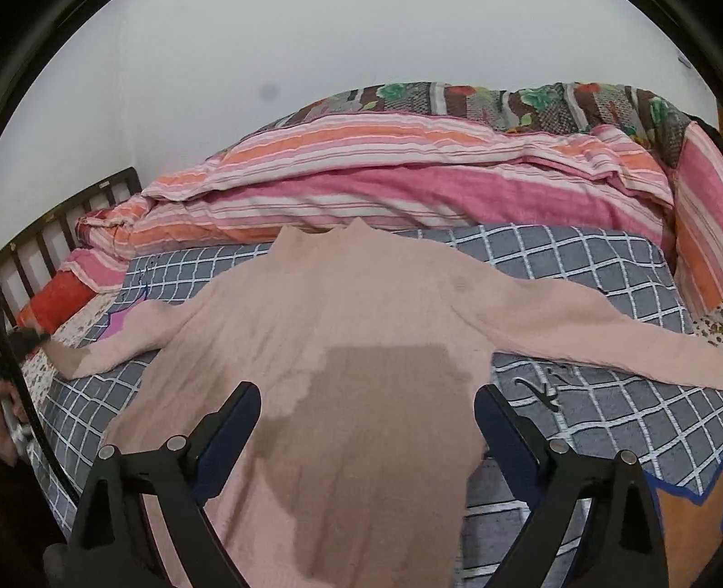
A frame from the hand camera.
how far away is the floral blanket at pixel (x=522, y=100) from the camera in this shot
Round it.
It's about 37 cm away.
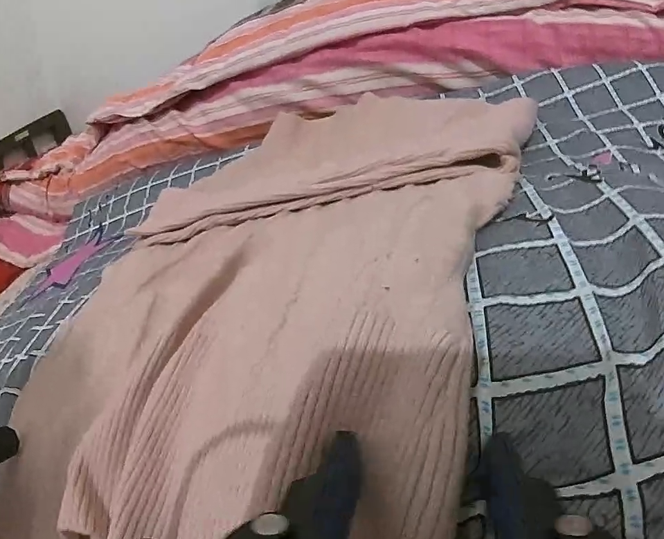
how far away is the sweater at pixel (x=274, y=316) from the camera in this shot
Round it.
It's about 18 cm away.
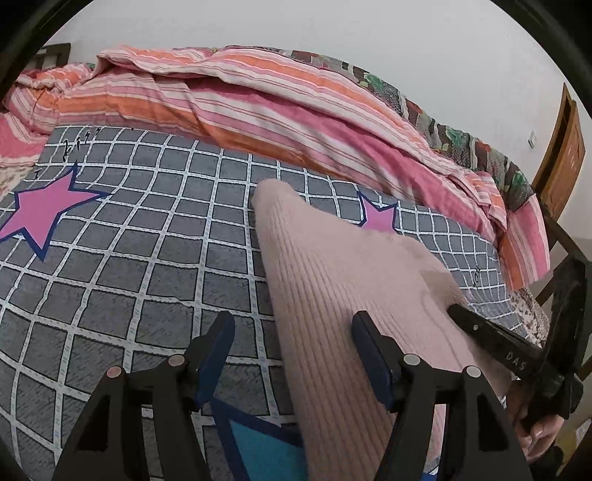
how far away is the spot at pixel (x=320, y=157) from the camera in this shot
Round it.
It's about 34 cm away.
